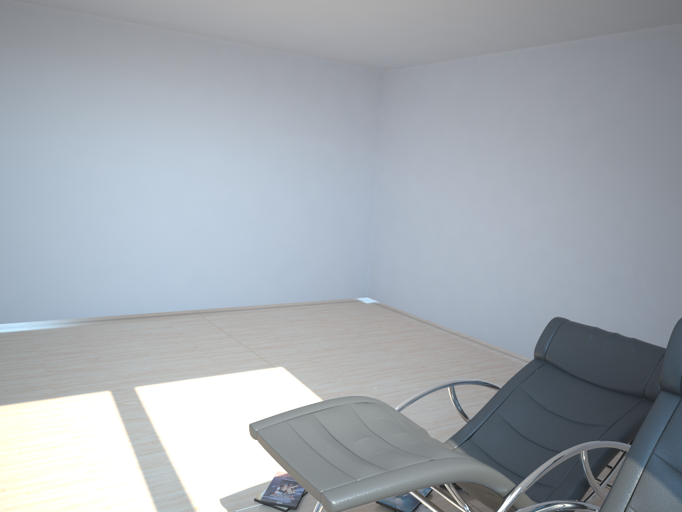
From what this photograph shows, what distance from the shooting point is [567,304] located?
526cm

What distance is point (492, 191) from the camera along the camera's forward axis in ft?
19.5

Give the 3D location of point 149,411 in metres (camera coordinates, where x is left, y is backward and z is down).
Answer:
(1.28, -3.95, 1.04)

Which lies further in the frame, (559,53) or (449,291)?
(449,291)

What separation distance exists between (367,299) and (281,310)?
1354mm

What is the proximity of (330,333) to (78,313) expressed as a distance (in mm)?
2525

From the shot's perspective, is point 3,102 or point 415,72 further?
point 415,72

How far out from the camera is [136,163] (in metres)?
5.93

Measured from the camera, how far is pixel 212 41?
242 inches

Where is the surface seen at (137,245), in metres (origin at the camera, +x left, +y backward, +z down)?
(2.09, -6.07, -0.11)

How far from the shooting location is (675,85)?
14.5 ft

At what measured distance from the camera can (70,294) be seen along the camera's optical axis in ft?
19.0

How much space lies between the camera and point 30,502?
2.85 m

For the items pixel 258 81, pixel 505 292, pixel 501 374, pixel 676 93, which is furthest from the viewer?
pixel 258 81

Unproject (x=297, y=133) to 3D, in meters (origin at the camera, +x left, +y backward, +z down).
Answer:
(0.51, -6.86, -1.43)

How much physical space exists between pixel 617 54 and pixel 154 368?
14.9ft

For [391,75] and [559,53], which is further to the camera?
[391,75]

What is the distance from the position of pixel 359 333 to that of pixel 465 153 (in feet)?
7.23

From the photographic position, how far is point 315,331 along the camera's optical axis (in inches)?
243

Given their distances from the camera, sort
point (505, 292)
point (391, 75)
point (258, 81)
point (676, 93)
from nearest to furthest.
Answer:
1. point (676, 93)
2. point (505, 292)
3. point (258, 81)
4. point (391, 75)

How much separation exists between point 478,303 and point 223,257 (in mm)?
2824

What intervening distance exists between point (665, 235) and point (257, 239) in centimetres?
413

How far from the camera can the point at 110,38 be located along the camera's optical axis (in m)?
5.62
